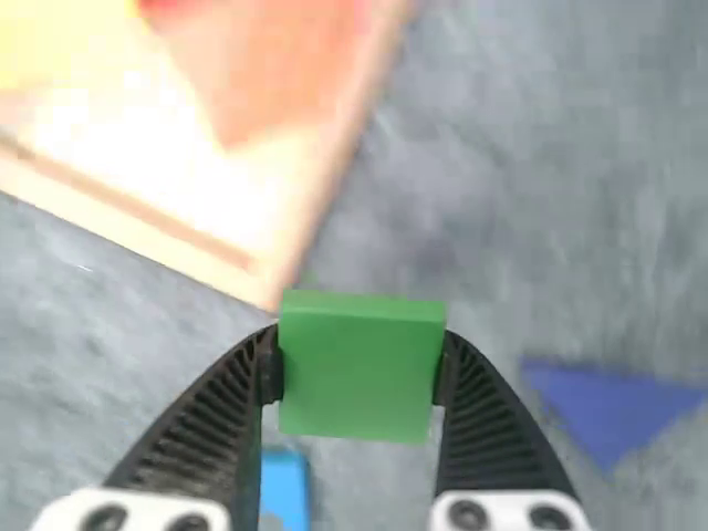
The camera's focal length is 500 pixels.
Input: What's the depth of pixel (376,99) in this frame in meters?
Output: 0.154
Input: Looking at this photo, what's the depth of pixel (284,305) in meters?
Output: 0.115
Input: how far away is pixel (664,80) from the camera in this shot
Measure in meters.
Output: 0.153
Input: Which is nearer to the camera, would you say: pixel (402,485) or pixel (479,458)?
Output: pixel (479,458)
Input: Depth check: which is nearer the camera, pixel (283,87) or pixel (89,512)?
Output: pixel (89,512)
